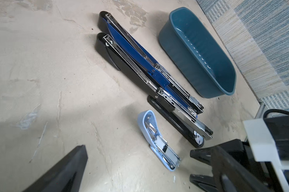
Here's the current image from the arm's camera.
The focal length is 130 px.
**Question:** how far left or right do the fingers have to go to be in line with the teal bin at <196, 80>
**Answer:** The off-center distance of the teal bin at <196, 80> from the gripper centerline is 126 millimetres right.

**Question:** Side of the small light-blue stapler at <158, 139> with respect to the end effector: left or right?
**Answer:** The small light-blue stapler at <158, 139> lies to the gripper's right.

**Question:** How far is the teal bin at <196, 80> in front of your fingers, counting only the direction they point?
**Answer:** Looking down the gripper's axis, the fingertips are behind the teal bin at <196, 80> by 229 millimetres.

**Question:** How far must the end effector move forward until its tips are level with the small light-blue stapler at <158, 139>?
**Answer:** The gripper's remaining advance to be level with the small light-blue stapler at <158, 139> is 86 millimetres.

